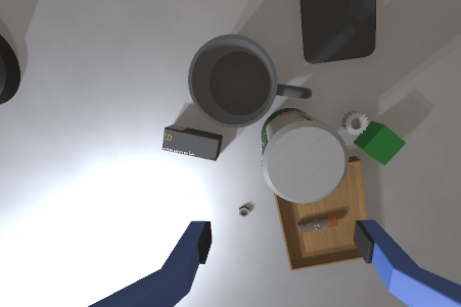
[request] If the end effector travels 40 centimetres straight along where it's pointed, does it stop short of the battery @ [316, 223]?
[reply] nope
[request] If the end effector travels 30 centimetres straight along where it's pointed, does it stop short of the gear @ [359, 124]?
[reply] nope
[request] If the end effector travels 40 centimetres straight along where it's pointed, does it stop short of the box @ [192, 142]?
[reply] nope
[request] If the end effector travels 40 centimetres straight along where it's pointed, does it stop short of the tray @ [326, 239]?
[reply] nope
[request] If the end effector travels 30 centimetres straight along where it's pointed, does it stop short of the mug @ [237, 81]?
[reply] nope
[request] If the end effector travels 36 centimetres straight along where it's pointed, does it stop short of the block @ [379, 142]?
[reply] nope
